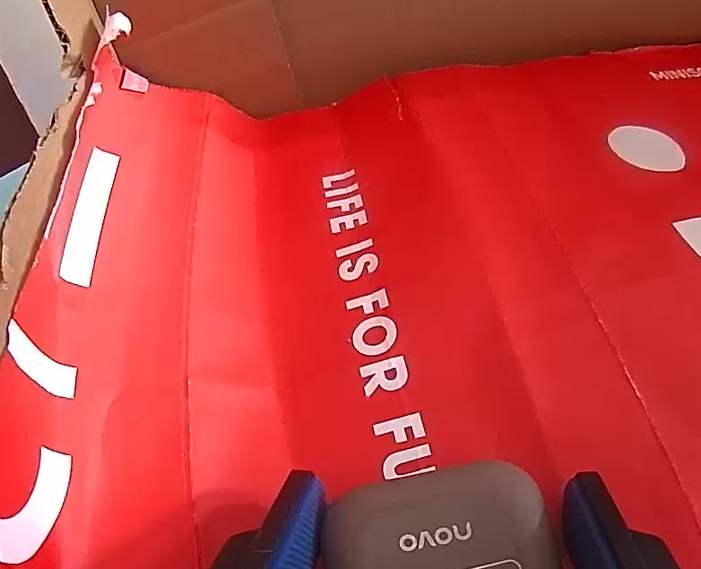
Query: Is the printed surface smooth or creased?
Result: The printed surface is creased.
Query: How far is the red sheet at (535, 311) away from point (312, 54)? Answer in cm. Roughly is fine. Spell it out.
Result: fifteen centimetres
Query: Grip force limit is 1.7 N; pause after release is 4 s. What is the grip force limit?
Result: The grip force limit is 1.7 N.
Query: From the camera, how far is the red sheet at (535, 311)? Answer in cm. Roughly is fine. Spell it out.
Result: fifteen centimetres
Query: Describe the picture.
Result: A gripper has a rounded grey item between its fingers, above a red surface with white lettering and torn brown cardboard around it.
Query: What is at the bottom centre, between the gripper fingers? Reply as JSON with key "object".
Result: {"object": "rounded grey case-like item"}
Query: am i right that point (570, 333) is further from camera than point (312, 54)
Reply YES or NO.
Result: NO
